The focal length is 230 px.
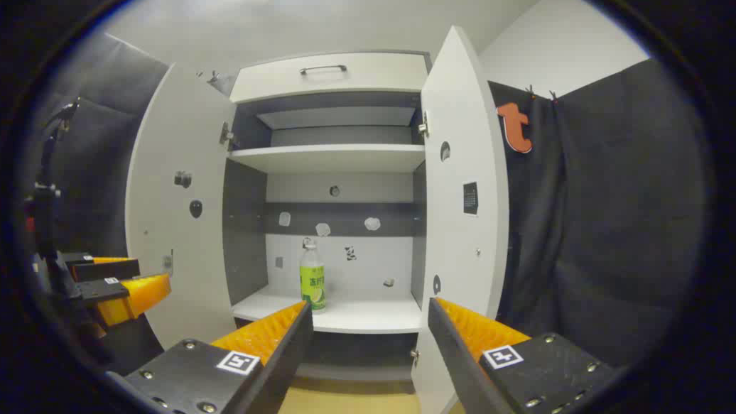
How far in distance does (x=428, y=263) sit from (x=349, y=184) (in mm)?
422

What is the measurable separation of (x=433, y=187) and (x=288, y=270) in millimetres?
594

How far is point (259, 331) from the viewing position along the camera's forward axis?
0.094 meters

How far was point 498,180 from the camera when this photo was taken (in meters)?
0.193

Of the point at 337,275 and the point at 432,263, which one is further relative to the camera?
the point at 337,275

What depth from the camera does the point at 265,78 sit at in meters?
0.474

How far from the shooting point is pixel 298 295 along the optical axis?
26.24 inches

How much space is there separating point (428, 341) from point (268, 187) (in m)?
0.715

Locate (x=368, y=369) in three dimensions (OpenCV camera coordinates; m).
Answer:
(0.003, 0.560, 0.528)

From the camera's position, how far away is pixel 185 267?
31.1 centimetres

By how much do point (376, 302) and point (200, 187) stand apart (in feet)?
1.944

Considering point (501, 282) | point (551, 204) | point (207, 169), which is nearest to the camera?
point (501, 282)

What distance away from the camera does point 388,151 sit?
492 mm

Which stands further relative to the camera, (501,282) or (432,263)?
(432,263)

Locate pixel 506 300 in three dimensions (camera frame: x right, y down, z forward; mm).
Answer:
(626, 472, 810)

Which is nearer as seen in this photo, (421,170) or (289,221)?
(421,170)

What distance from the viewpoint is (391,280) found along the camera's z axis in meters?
0.731

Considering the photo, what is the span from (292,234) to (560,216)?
1.202 meters

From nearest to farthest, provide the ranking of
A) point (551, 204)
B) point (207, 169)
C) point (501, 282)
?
1. point (501, 282)
2. point (207, 169)
3. point (551, 204)

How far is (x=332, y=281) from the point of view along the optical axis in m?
0.736

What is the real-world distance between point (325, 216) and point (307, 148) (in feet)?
1.066

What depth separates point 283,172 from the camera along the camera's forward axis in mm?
716

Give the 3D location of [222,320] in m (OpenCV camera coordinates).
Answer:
(-0.351, 0.310, 0.402)
